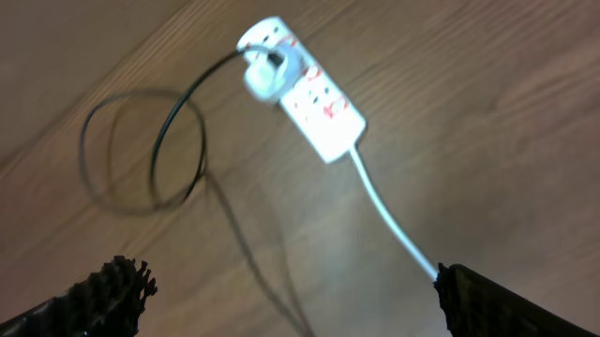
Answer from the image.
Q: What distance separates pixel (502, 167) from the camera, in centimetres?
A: 33.5 centimetres
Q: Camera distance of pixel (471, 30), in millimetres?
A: 355 millimetres
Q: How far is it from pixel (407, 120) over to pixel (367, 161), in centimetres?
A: 6.8 centimetres
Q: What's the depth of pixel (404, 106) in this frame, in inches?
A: 14.5 inches
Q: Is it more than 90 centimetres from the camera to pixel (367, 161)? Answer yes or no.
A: No
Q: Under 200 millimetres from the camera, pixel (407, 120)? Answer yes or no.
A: No
